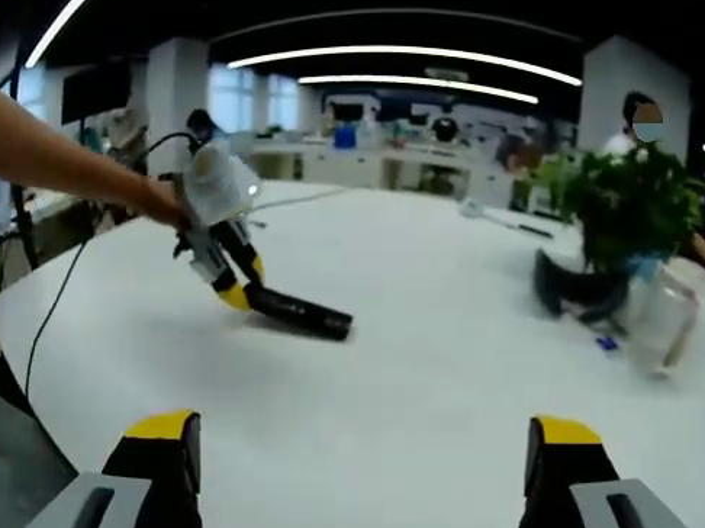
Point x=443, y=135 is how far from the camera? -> Point x=443, y=135 sits about 3525 mm away.
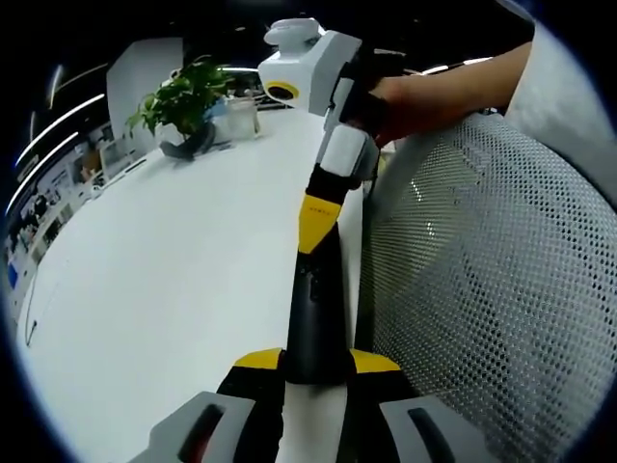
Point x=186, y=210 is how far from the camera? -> Point x=186, y=210 sits about 252 mm away.
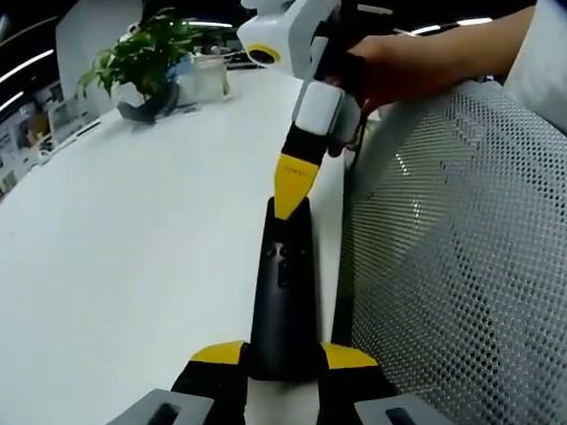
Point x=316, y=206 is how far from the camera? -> Point x=316, y=206 sits about 210 mm away.
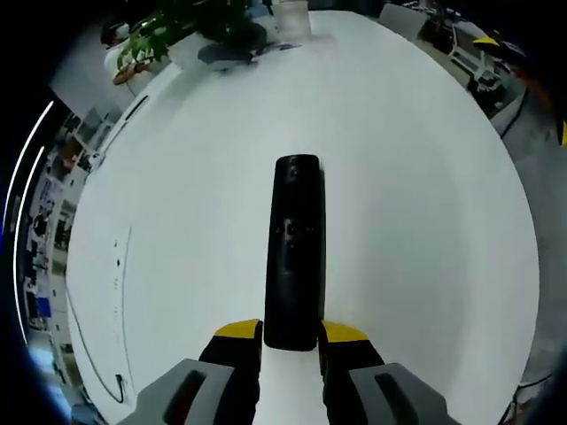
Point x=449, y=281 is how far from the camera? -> Point x=449, y=281 sits about 112 mm away.
